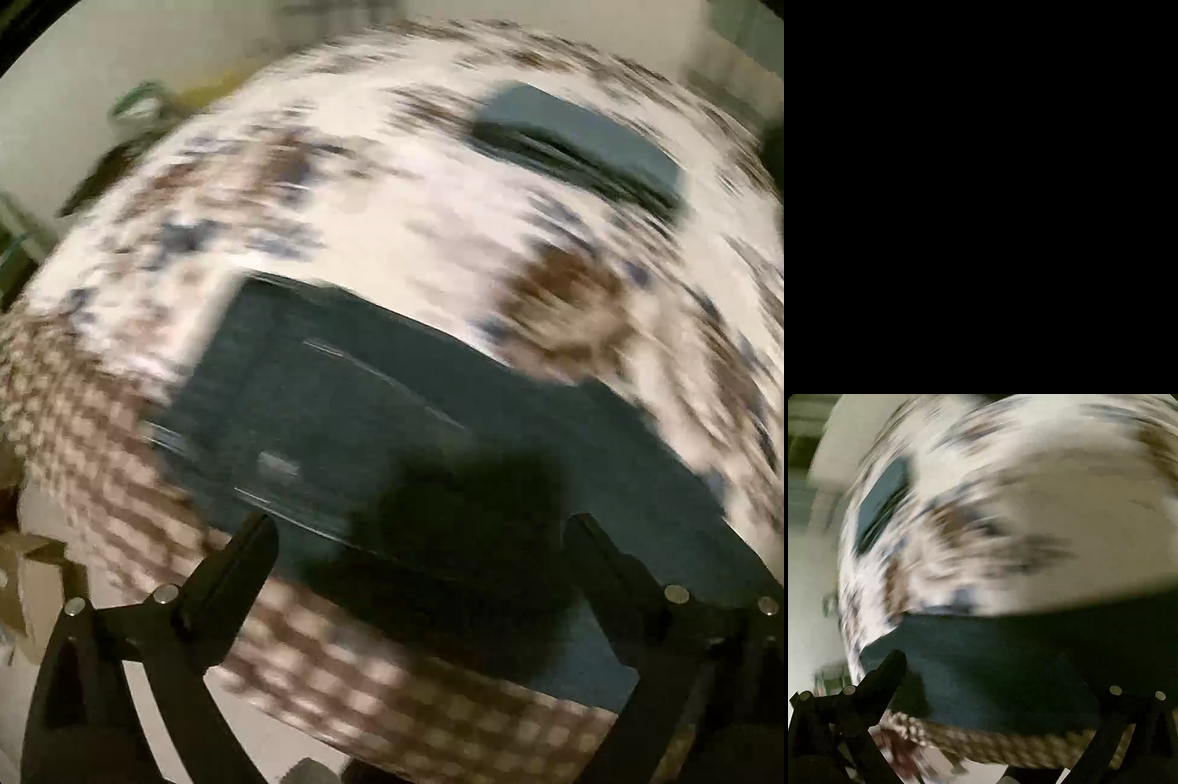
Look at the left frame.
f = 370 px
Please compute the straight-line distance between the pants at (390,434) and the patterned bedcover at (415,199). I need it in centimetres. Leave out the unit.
26.8
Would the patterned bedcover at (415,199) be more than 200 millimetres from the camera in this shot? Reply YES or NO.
YES
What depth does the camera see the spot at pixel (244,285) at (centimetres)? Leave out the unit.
32.9
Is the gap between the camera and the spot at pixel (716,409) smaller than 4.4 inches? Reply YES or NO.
NO
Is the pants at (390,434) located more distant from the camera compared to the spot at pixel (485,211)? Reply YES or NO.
NO
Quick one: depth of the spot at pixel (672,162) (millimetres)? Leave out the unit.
384
